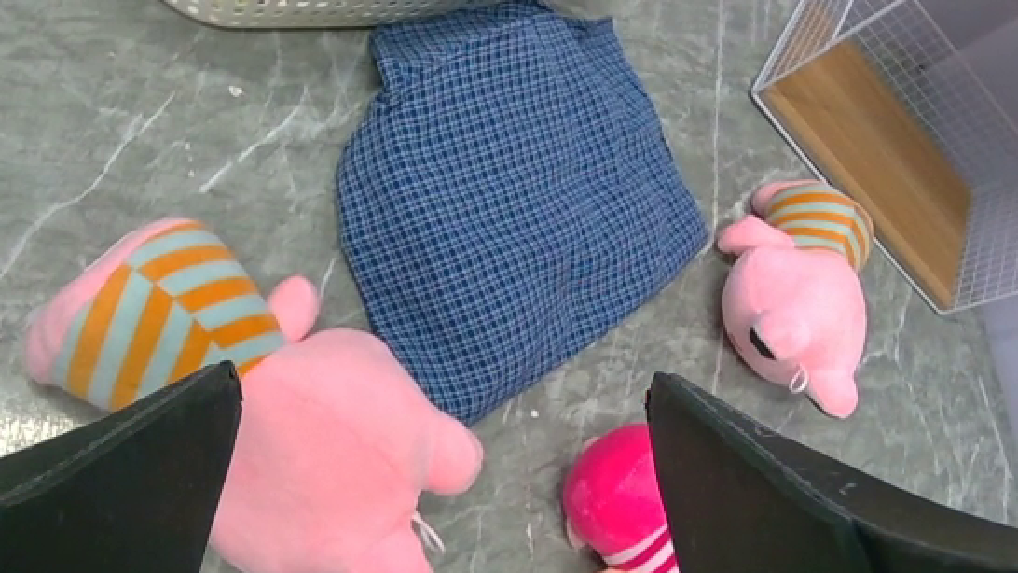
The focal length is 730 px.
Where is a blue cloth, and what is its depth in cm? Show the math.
Pixel: (502, 202)
Opposite edges: (423, 21), (574, 354)
Apparent size = √((574 - 423)² + (354 - 21)²) = 366 px
True size ≈ 22.8 cm
Distance = focal length × true size / apparent size = 730 × 22.8 / 366 = 45.5 cm
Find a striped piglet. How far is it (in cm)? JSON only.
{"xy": [276, 435], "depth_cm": 28.9}
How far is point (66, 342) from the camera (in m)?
0.28
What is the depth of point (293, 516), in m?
0.29
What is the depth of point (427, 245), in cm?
39.4
